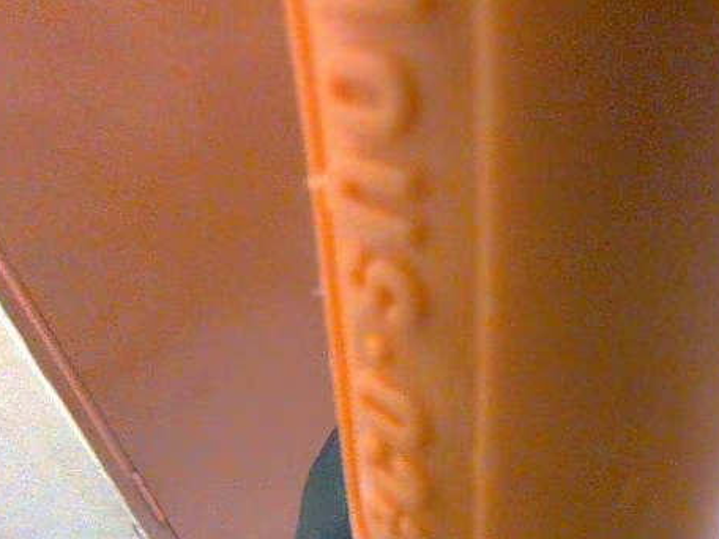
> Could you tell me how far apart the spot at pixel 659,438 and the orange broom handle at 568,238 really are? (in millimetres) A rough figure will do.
That's roughly 20 millimeters.
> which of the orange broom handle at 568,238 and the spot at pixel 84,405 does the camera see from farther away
Looks like the spot at pixel 84,405.
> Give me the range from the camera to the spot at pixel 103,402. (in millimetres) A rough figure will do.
Somewhere near 929 millimeters.
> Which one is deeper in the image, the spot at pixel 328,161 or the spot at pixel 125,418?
Looks like the spot at pixel 125,418.
